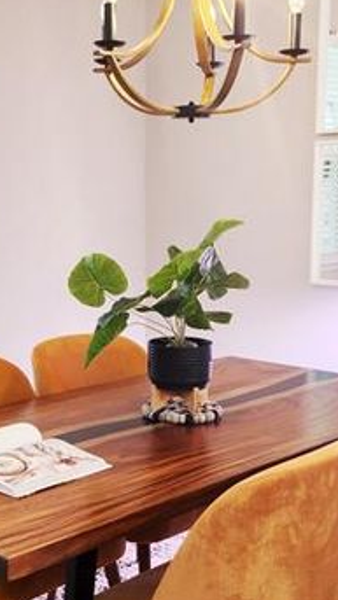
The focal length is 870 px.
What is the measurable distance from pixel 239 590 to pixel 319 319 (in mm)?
2570

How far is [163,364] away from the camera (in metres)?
2.15

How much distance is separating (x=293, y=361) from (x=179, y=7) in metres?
1.81

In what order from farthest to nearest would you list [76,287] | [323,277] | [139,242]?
[139,242]
[323,277]
[76,287]

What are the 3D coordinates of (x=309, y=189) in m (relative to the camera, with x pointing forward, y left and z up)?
(3.89, -0.62, 0.48)

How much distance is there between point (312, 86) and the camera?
3828mm

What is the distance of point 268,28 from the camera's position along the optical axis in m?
4.01

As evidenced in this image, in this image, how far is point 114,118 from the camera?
4349 millimetres

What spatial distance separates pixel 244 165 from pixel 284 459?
2.44 m

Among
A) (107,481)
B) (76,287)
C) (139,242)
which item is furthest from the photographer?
(139,242)

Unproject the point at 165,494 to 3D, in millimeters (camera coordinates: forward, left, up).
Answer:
(1658, 7, -376)

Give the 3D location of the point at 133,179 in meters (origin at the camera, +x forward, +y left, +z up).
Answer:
(4.50, 0.18, 0.62)

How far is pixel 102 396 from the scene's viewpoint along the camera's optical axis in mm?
2472

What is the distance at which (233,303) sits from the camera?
4.25 metres

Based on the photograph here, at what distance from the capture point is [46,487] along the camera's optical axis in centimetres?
168

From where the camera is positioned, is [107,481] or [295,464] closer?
[295,464]

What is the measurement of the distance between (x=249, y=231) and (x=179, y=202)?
46 centimetres

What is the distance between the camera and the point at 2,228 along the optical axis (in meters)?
3.84

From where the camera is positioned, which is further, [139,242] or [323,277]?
[139,242]

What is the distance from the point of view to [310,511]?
58.4 inches

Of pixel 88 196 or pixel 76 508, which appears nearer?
pixel 76 508

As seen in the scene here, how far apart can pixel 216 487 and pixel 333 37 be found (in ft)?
8.38

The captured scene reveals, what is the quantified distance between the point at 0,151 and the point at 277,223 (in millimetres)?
1284
